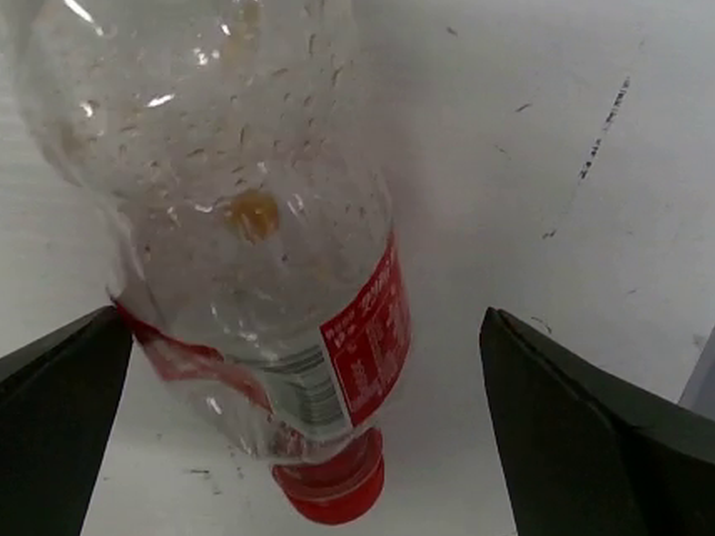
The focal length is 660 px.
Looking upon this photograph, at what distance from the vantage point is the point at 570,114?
0.537 ft

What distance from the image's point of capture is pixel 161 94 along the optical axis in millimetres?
94

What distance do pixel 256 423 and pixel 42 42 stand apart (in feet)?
0.282

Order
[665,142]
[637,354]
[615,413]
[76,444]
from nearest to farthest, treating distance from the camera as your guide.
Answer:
[615,413] < [76,444] < [665,142] < [637,354]

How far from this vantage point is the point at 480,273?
0.183m

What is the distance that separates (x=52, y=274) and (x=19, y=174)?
0.095 feet

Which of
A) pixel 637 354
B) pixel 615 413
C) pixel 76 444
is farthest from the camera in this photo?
pixel 637 354

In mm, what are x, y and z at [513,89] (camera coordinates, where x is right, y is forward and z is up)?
(38, 159, 44)

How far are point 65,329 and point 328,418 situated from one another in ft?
0.179

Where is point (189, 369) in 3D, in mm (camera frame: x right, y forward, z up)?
(-34, 130, -20)

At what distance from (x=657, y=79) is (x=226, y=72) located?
115 mm

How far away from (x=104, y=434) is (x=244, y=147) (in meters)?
0.073

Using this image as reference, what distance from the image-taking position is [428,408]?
205 millimetres

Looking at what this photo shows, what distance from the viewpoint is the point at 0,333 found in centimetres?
18.1

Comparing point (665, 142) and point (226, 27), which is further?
point (665, 142)

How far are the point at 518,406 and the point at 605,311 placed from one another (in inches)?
3.18

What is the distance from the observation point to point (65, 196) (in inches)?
6.42

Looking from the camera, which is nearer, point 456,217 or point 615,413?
point 615,413

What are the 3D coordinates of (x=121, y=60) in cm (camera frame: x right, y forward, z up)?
(-3.5, 9.3, 3.0)

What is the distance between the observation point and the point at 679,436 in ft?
0.266

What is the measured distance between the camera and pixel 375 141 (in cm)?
16.2

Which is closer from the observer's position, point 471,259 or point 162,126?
point 162,126

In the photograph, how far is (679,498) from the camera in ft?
0.229
